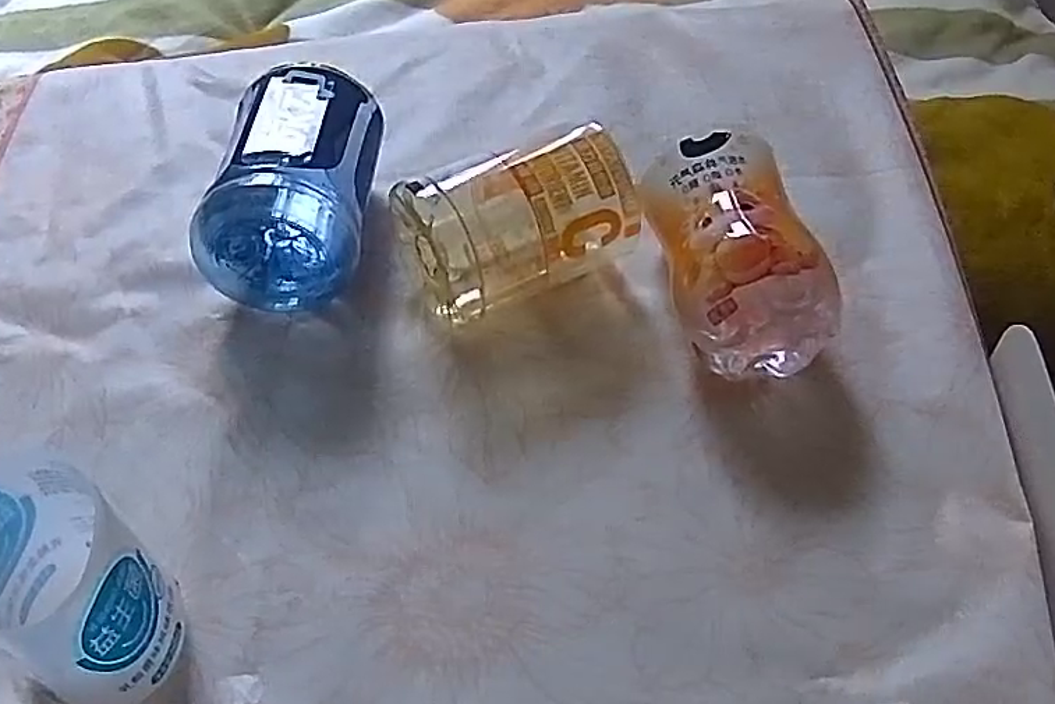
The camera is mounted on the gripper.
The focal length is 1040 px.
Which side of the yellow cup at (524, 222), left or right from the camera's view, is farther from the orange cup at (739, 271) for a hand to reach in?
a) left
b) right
a
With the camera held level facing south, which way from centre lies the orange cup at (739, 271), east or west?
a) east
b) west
b
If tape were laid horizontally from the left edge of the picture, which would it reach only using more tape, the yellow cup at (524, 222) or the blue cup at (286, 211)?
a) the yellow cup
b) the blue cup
a
